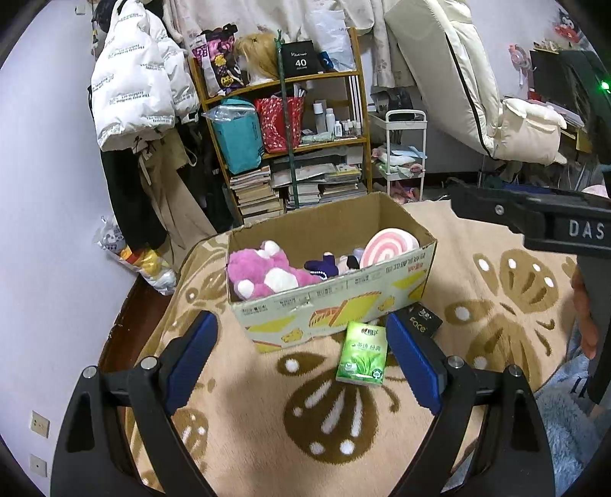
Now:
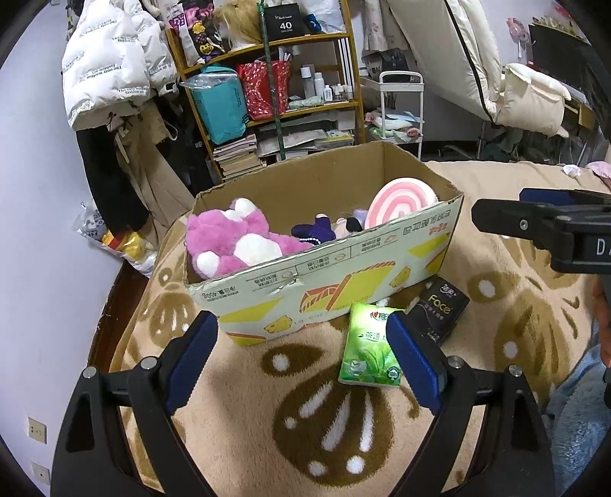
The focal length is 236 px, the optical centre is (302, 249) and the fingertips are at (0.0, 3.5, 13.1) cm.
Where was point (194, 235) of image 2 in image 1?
[236, 267]
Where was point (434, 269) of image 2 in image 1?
[416, 297]
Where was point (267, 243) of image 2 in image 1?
[288, 275]
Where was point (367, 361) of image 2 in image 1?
[357, 364]
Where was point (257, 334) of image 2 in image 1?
[276, 343]
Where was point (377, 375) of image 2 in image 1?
[365, 375]
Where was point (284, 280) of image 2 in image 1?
[300, 302]
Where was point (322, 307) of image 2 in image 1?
[325, 323]
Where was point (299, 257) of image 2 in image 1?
[311, 287]
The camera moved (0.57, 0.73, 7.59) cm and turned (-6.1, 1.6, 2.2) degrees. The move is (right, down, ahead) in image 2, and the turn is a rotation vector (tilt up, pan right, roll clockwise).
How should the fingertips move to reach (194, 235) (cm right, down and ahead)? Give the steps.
Match in image 1: (236, 267)
Lens distortion: too large to triangulate
Depth: about 16.6 cm
Right of the camera: about -8.2 cm
Down from the camera: about -1.0 cm
From the fingertips = (right, down, depth) - fingertips = (-8.2, -1.0, 16.6) - (0.0, 3.5, 13.1) = (-8.2, -4.5, 3.5) cm
Would closing now pinch that exact spot? no
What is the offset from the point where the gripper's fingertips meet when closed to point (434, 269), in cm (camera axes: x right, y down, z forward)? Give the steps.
Match in image 1: (416, 297)
Lens distortion: too large to triangulate
Depth: about 23.7 cm
Right of the camera: about 15.0 cm
Down from the camera: about 2.3 cm
From the fingertips = (right, down, depth) - fingertips = (15.0, 2.3, 23.7) - (0.0, 3.5, 13.1) = (15.0, -1.2, 10.6) cm
Would closing now pinch that exact spot? no
